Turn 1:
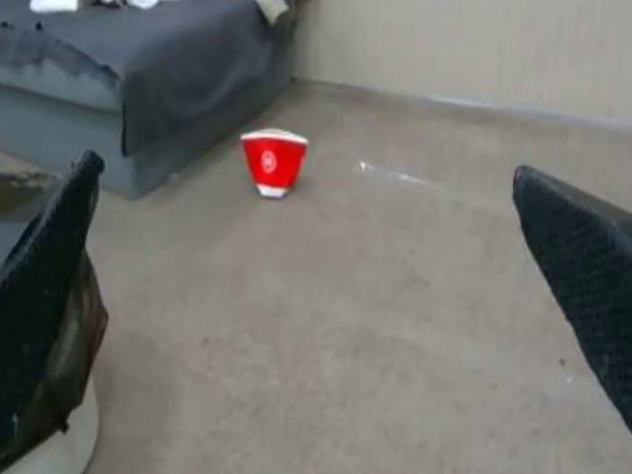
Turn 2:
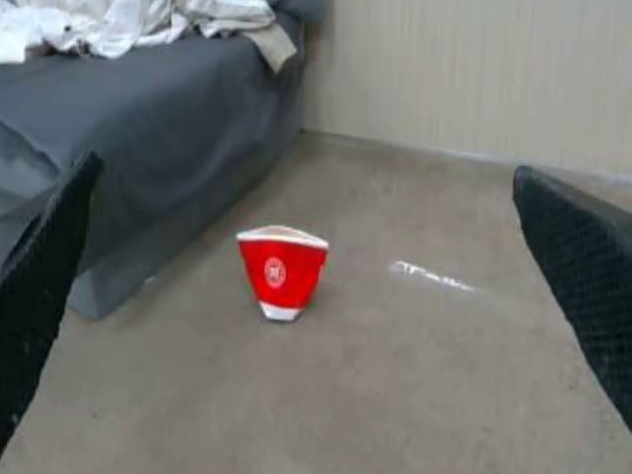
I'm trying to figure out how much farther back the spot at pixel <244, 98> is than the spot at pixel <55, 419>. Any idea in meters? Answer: about 0.31 meters
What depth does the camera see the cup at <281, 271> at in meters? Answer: about 0.79 meters
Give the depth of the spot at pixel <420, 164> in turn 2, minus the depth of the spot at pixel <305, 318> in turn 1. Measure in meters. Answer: 0.39 meters
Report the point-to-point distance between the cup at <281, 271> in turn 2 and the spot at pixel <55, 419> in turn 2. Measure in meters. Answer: about 0.36 meters
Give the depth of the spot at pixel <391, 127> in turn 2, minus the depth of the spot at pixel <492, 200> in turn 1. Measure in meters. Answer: 0.19 meters
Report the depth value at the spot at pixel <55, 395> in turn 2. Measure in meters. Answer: about 0.70 meters
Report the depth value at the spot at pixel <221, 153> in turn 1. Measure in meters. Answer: about 1.26 meters
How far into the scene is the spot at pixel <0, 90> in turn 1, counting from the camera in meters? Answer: about 1.20 meters
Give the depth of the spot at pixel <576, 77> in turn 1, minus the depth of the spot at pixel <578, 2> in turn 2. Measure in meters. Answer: 0.31 meters
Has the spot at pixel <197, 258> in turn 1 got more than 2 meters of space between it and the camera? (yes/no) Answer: no
